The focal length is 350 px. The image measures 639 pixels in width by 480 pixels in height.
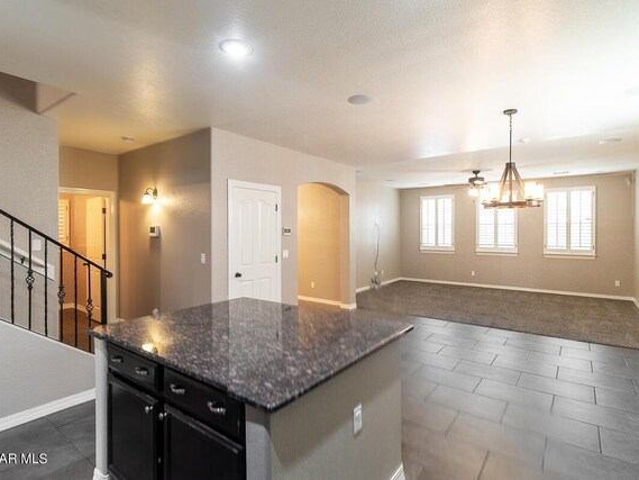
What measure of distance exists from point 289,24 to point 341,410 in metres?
2.10

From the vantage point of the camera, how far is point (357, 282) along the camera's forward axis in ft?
28.4

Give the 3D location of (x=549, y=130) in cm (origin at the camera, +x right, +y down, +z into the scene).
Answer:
(278, -131, 418)

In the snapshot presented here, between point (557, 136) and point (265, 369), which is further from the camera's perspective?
point (557, 136)

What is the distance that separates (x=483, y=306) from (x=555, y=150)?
10.4 ft

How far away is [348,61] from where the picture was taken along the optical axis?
2498 mm

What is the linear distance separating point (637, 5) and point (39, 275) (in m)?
5.42

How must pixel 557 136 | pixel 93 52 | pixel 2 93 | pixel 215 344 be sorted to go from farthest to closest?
pixel 557 136, pixel 2 93, pixel 93 52, pixel 215 344

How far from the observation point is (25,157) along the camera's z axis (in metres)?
3.80

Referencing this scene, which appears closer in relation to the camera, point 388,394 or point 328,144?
point 388,394

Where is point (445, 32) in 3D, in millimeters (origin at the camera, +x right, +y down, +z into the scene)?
(763, -1257, 2115)

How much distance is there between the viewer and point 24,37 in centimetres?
223

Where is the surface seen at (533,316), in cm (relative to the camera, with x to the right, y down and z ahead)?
(380, 135, 615)

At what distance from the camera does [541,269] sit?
8.32 meters

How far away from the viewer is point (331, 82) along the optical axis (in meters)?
2.86

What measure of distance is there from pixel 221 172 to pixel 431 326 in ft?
12.9

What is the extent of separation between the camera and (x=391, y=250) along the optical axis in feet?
32.9

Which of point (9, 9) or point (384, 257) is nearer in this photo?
point (9, 9)

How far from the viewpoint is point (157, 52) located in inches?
94.1

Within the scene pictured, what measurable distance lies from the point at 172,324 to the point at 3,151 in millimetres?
3126

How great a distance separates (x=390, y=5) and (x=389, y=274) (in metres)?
8.46

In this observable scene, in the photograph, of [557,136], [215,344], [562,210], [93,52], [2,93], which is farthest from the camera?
[562,210]

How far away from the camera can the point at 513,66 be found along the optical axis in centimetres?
258
